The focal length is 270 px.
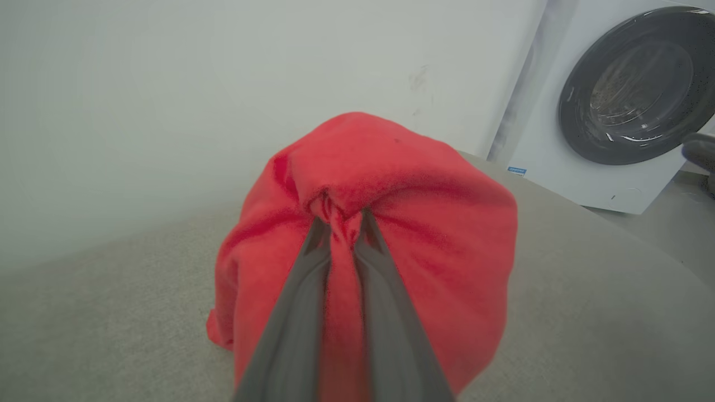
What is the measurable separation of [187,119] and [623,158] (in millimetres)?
1387

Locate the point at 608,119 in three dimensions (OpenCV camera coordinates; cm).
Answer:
(89.5, -25.8, 92.5)

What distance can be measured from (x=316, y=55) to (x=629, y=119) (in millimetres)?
1120

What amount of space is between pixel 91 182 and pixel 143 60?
210 mm

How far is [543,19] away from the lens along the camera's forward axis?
0.87m

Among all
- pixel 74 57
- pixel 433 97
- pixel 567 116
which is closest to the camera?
pixel 74 57

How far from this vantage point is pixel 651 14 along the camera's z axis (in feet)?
2.47

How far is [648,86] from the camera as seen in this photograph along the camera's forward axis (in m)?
0.83

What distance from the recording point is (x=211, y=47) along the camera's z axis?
1.380ft

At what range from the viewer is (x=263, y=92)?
0.50 metres

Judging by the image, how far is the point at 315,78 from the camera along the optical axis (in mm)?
541

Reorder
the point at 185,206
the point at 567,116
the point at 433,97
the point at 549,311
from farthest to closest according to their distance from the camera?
the point at 567,116 → the point at 433,97 → the point at 185,206 → the point at 549,311

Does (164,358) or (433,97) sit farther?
(433,97)

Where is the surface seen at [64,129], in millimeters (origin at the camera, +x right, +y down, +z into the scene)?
(-409, -89, 366)

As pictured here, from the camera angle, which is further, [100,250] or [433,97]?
[433,97]

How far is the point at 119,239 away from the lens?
0.31 m

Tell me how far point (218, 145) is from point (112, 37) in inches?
8.16

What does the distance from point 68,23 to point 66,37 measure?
0.057ft

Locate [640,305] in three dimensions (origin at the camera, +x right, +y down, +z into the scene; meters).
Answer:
(0.335, 0.133, 0.300)

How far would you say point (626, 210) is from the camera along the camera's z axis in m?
1.09

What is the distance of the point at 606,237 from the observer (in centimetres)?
40.0

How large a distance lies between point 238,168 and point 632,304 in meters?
0.63

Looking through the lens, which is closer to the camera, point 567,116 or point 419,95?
point 419,95
